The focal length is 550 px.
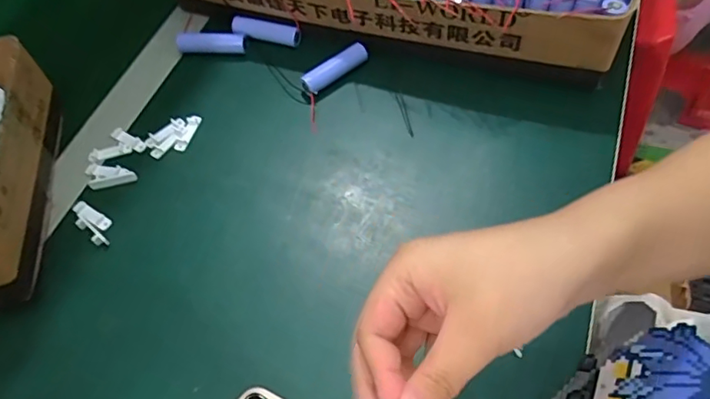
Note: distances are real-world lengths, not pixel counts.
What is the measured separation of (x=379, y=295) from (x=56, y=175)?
1.122 ft

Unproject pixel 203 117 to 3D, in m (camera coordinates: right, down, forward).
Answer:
(-0.132, -0.072, 0.484)

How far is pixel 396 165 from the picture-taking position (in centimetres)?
44.7

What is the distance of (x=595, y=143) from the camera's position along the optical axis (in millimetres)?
444

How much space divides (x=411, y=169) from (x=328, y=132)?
80 millimetres

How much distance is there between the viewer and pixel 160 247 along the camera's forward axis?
41.6 cm

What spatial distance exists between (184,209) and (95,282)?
0.271 feet

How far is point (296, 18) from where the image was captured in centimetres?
51.1

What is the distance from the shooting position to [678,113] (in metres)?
1.299

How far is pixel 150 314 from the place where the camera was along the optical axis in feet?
1.269

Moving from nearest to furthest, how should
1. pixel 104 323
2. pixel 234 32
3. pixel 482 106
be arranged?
pixel 104 323 < pixel 482 106 < pixel 234 32

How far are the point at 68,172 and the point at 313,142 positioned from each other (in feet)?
0.671

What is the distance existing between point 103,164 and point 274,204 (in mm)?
153

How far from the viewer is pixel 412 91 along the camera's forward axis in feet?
1.603

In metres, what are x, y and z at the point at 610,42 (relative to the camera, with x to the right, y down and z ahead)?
(0.194, -0.120, 0.422)

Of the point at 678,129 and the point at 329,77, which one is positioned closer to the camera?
the point at 329,77

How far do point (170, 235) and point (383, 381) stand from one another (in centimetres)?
24.4

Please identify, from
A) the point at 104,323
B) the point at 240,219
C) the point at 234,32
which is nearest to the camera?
the point at 104,323

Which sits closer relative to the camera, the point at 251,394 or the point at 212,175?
the point at 251,394

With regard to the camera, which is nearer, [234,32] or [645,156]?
[234,32]

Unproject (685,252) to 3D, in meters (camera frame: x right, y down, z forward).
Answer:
(0.168, 0.027, 0.282)

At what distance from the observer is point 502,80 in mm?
482

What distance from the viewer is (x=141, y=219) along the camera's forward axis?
0.431m
